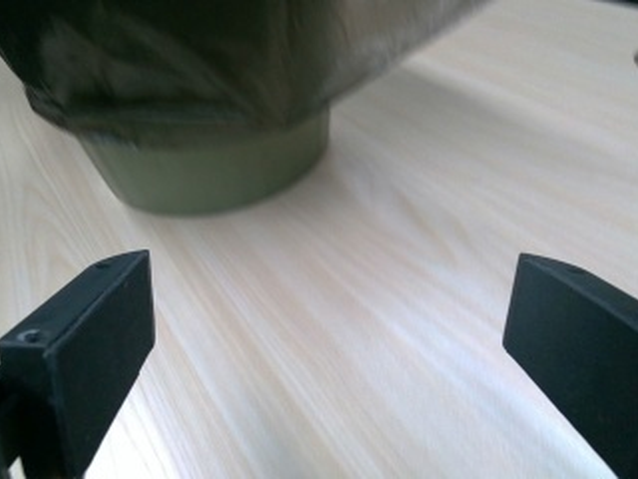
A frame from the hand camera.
How far does the overhanging bag located at (194, 48) sit from the spot at (631, 194)? Tell me briefly.
=> Around 9.6 inches, point to point.
Does the camera see the spot at (108, 282) from a shorter distance than the overhanging bag located at (194, 48)? Reply YES or NO.
=> YES
Please compare the spot at (597, 398) and the spot at (351, 244) and say which is nearer to the camera. Tell me briefly.
=> the spot at (597, 398)
the spot at (631, 194) further from lens than the spot at (10, 22)
Reply YES or NO.
=> YES
Guess how far the spot at (260, 142) is from the lens. Answer in a sentence.
=> It's roughly 9.2 inches from the lens.
Estimate depth: the spot at (459, 136). Tell me briefly.
=> Roughly 11.7 inches.
